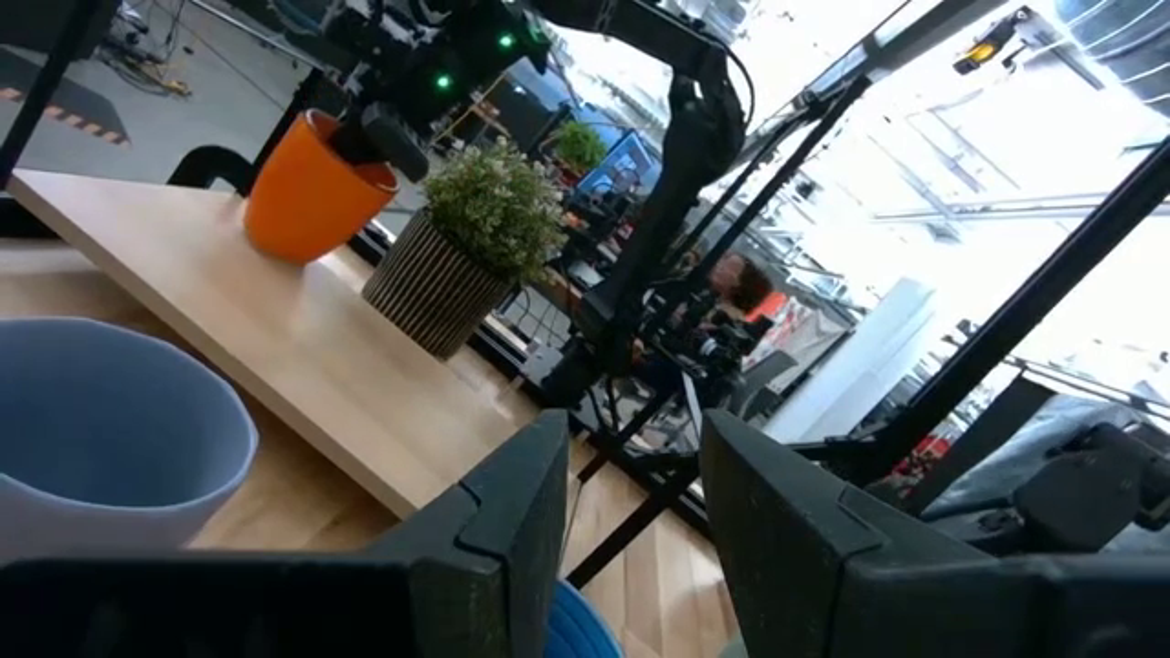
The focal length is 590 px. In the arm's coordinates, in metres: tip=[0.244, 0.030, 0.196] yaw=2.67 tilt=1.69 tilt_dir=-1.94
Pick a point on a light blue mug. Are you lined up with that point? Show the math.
Light blue mug: at (128, 430)
Spot straight below the gripper: below the image
Gap right in the image ≈ -0.120 m
Gap up in the image ≈ 0.101 m
Image right, in the arm's axes = (cos(yaw), sin(yaw)) = (cos(2.67), sin(2.67)) = (-0.891, 0.454)
Image up, in the arm's axes = (-sin(yaw), cos(yaw)) = (-0.454, -0.891)
Move = gap right * image right + gap up * image up = -0.120 * (-0.891, 0.454) + 0.101 * (-0.454, -0.891) = (0.061, -0.144) m
New position = tip + move = (0.244, 0.030) + (0.061, -0.144) = (0.305, -0.114) m
Length of the move = sqrt(0.061^2 + (-0.144)^2) = 0.156 m
Lined up (within 0.02 m)? 0.156 >= 0.02, so no
